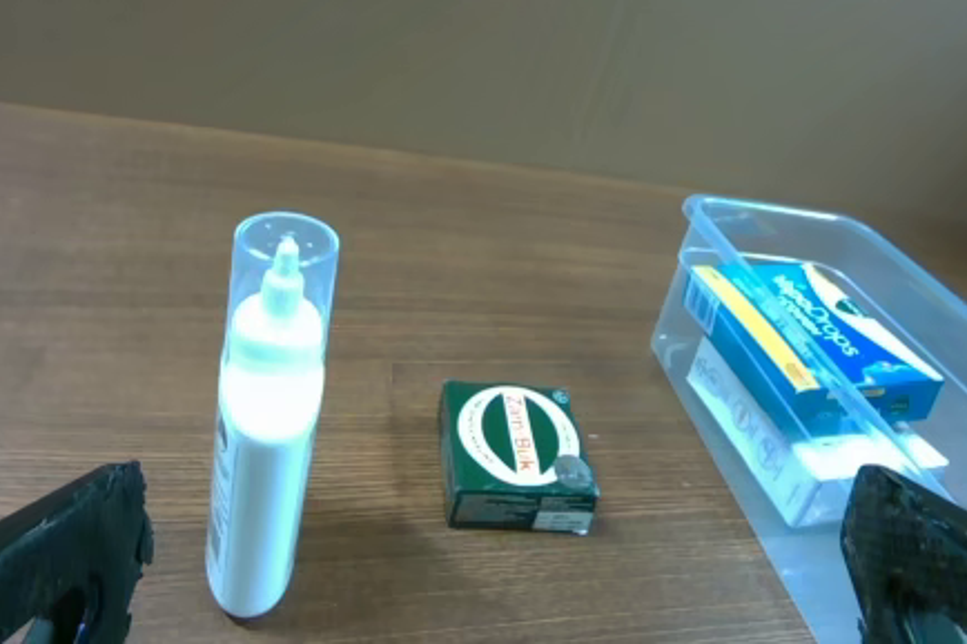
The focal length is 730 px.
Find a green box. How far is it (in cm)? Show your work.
Location: (522, 486)
Opposite edges: (442, 454), (584, 460)
Apparent size = √((584 − 442)² + (460 − 454)²) = 142 px
True size ≈ 6.2 cm
Distance = focal length × true size ÷ apparent size = 730 × 6.2 ÷ 142 = 31.9 cm
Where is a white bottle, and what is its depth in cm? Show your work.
Location: (272, 350)
Opposite edges: (218, 409), (315, 420)
Apparent size = √((315 − 218)² + (420 − 409)²) = 98 px
True size ≈ 2.8 cm
Distance = focal length × true size ÷ apparent size = 730 × 2.8 ÷ 98 = 20.9 cm
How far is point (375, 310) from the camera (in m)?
0.419
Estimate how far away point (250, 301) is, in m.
0.205
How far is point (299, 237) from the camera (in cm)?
21.3
